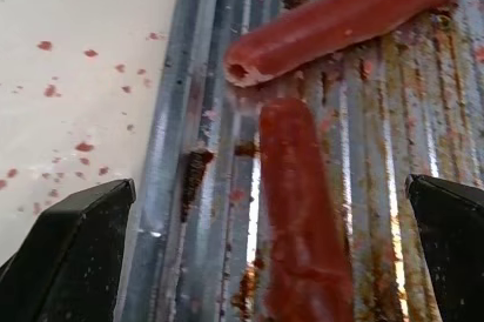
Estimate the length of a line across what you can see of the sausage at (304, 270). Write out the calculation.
True size: about 1.8 cm
Edges: (270, 277), (349, 263)
Apparent size = sqrt((349 - 270)^2 + (277 - 263)^2) = 80 px
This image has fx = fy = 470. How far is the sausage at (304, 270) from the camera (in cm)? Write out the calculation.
Distance from the camera = focal length * true size / apparent size = 470 * 1.8 / 80 = 10.6 cm
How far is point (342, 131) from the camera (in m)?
0.137
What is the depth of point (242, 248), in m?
0.120
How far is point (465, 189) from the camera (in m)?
0.087
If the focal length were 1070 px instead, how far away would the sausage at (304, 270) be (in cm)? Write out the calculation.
Distance from the camera = focal length * true size / apparent size = 1070 * 1.8 / 80 = 24.1 cm
